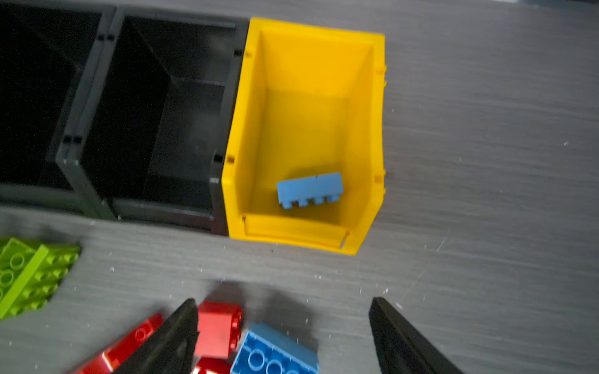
[INFO] the bright yellow plastic bin seen at 306,126 real width: 0.12 m.
[INFO] the black bin seen at 152,133 z distance from camera: 0.24 m.
[INFO] shallower of the blue studded plastic brick seen at 321,187 and the bright yellow plastic bin seen at 306,126: The blue studded plastic brick.
